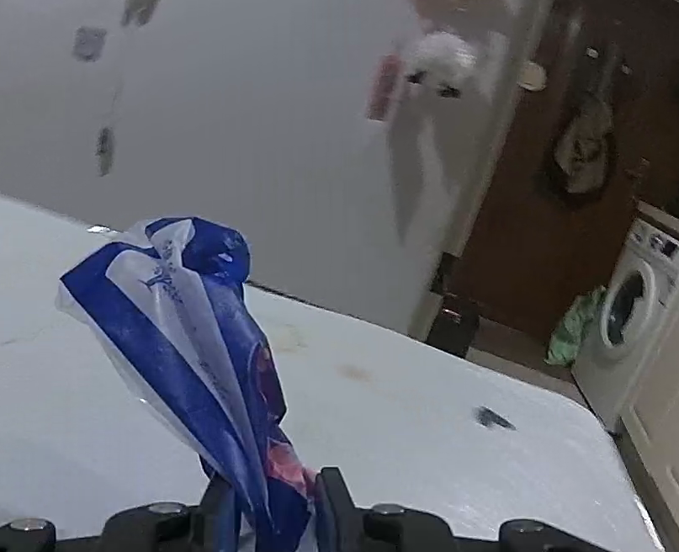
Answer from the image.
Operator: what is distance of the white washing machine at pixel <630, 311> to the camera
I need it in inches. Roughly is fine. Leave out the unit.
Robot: 98
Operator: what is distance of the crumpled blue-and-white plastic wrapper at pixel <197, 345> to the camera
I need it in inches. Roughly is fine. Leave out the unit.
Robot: 5
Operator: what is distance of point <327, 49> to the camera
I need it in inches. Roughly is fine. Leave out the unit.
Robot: 37
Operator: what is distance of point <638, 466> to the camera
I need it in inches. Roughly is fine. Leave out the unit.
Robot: 81
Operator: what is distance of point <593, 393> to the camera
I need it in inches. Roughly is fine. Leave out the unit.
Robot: 103
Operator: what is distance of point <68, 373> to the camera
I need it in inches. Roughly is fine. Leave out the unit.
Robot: 12
